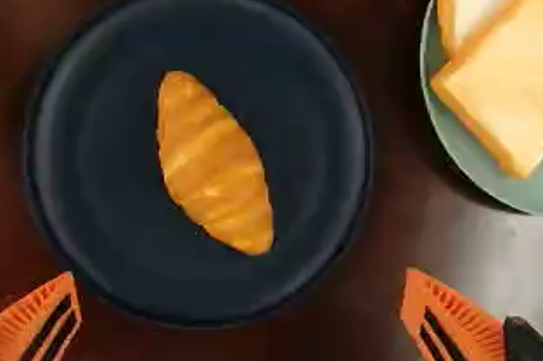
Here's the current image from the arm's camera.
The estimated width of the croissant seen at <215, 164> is 0.067 meters.
